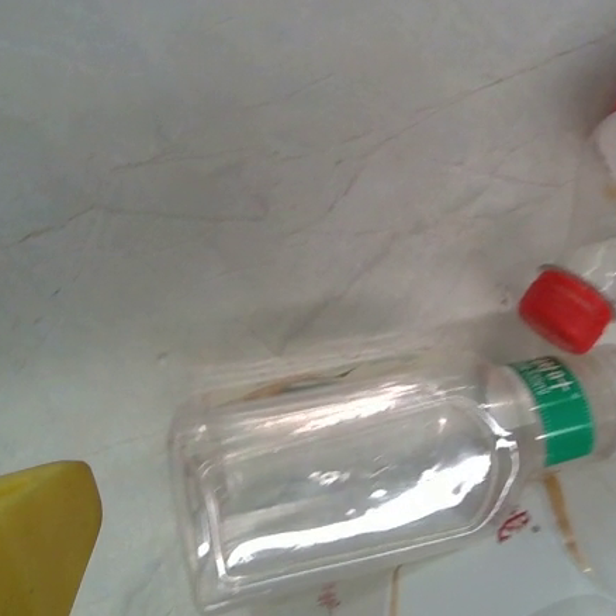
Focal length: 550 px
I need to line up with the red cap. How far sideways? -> 2.6 in right
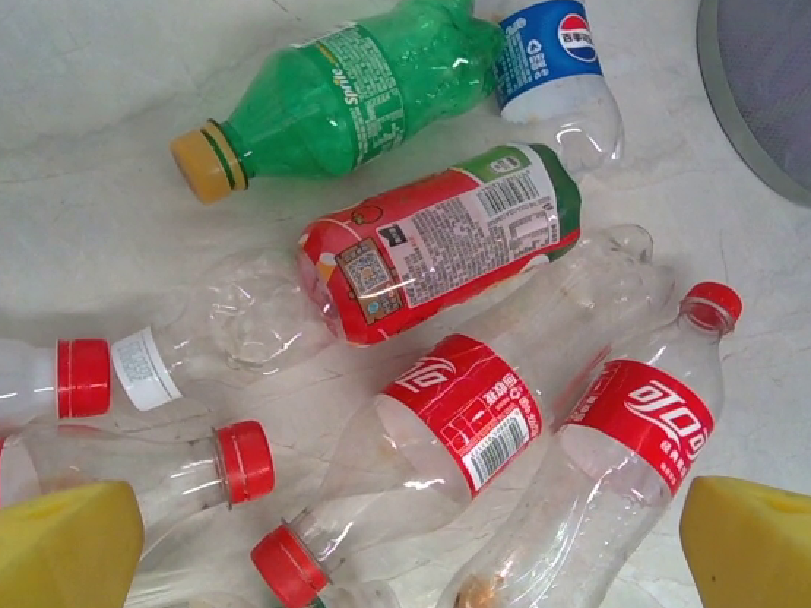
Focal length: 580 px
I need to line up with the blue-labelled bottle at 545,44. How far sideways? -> 2.8 in right
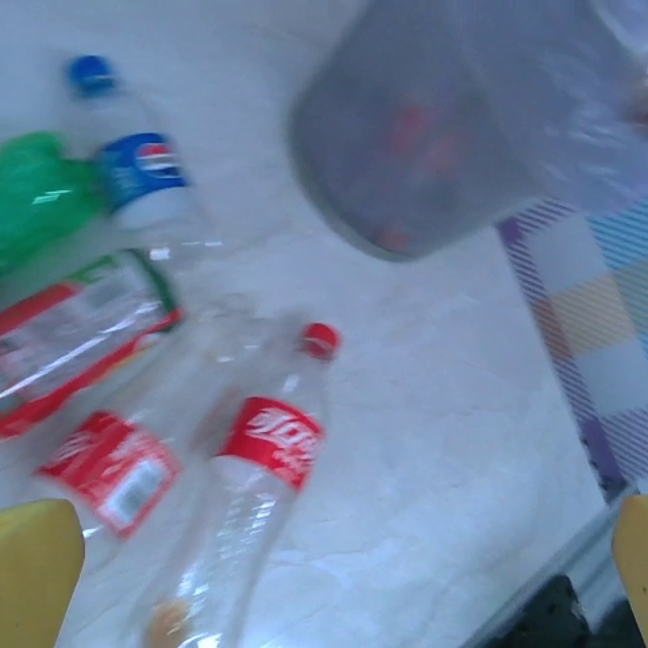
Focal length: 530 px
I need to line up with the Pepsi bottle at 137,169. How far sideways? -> 5.2 in left
